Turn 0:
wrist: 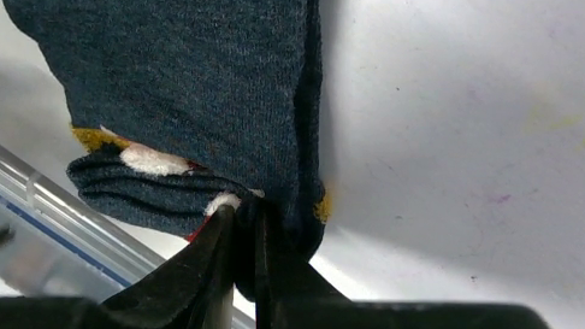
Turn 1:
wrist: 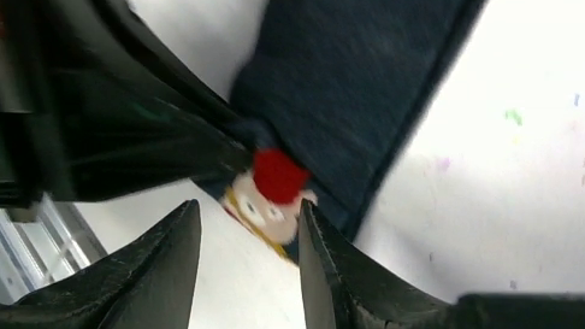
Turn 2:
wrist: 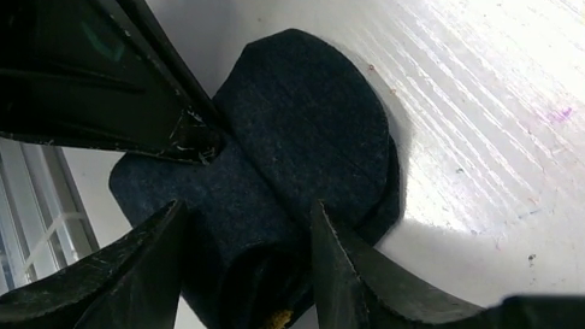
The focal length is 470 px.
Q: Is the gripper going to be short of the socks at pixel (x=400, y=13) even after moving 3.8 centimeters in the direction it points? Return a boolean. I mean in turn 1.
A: true
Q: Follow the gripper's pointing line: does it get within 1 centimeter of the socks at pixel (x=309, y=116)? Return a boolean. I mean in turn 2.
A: false
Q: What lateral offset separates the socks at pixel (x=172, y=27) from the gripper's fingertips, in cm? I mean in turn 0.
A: 1.4 centimeters left or so.
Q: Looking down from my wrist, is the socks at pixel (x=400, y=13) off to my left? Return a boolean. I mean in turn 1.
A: false
